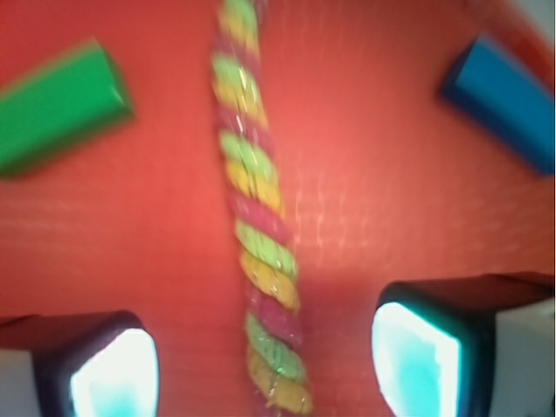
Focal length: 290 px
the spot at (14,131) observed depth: 5in
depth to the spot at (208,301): 5in
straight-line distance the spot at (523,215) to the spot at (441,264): 2in
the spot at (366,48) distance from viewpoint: 5in
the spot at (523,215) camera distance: 5in
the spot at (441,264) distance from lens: 5in
